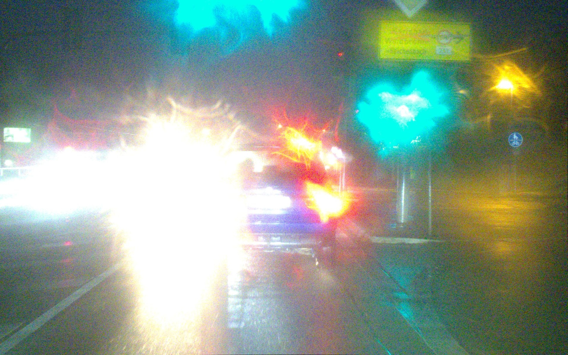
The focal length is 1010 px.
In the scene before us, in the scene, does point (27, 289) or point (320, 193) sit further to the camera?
point (320, 193)

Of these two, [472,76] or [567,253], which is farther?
[472,76]

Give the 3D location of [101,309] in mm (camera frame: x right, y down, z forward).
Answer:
(-1835, 1365, 10276)

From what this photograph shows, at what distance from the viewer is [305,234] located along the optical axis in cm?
1243

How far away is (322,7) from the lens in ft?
75.5

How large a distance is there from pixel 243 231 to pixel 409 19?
1162 centimetres

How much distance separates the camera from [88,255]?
51.3ft

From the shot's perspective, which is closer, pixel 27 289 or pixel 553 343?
pixel 553 343

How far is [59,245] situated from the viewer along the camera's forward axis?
54.8ft

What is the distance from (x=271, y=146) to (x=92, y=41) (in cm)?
2264

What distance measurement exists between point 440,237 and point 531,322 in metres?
9.04

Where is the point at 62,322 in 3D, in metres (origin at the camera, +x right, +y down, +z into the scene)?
(-2.08, 1.40, 9.64)

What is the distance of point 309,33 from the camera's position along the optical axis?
23.0m

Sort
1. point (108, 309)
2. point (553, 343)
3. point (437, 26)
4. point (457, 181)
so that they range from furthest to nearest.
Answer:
point (457, 181)
point (437, 26)
point (108, 309)
point (553, 343)

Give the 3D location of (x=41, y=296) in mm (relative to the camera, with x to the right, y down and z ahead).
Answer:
(-2647, 1341, 11159)

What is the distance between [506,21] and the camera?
887 inches

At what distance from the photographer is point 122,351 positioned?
7996 mm

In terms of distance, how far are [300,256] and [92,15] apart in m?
23.4

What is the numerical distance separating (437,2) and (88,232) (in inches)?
363

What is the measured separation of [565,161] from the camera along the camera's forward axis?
162 feet

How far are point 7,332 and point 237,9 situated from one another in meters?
15.1

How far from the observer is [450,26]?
2273cm

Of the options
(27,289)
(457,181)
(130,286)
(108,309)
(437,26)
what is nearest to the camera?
(108,309)
